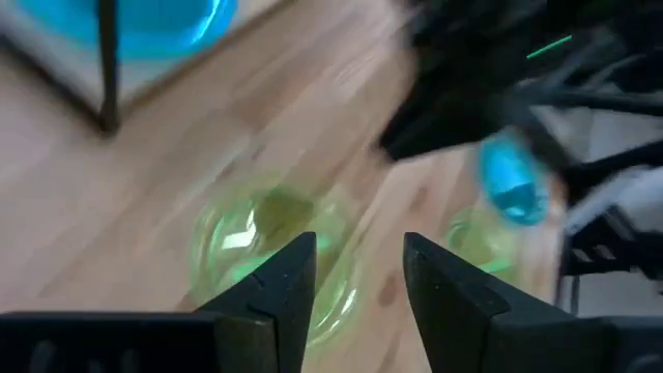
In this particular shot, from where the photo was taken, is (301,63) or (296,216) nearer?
(296,216)

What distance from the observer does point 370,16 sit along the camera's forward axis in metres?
0.470

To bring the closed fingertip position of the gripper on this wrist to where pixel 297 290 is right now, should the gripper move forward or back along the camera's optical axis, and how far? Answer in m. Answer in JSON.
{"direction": "back", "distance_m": 0.037}

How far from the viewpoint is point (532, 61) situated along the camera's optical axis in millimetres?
218

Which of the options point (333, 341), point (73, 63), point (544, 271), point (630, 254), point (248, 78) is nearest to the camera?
point (73, 63)

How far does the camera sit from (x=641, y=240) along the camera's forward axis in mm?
658

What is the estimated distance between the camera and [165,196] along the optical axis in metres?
0.258

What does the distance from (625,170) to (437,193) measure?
1.218 feet

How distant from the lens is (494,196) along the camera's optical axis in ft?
1.588

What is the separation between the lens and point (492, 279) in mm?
72

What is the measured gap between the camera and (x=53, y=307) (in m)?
0.204

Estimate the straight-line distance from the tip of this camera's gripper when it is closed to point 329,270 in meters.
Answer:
0.209

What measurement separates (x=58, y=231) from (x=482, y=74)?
0.971ft

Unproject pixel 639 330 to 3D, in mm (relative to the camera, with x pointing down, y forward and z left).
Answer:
(15, 35, -32)

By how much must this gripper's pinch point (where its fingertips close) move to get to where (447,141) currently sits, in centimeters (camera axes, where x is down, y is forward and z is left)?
(-5.5, 14.2, -7.5)

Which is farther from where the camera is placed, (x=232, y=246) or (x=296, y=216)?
(x=296, y=216)

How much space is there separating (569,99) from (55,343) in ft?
2.102

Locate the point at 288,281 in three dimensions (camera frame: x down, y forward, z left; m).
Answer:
(0.019, 0.070, 0.009)

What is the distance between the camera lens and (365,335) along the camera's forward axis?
30.9 centimetres

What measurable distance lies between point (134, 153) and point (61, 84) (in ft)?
0.228

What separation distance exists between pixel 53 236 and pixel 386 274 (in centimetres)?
27.5

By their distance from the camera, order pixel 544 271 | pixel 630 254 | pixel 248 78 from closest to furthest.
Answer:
pixel 248 78, pixel 544 271, pixel 630 254

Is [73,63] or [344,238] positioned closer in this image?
[73,63]

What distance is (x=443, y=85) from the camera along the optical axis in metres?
0.241

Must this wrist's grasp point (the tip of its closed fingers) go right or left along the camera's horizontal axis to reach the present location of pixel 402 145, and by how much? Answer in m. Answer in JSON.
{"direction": "right", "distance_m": 0.043}

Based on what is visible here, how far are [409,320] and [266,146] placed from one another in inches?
8.83

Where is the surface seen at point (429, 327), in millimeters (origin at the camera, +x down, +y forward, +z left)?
(35, 84, -24)
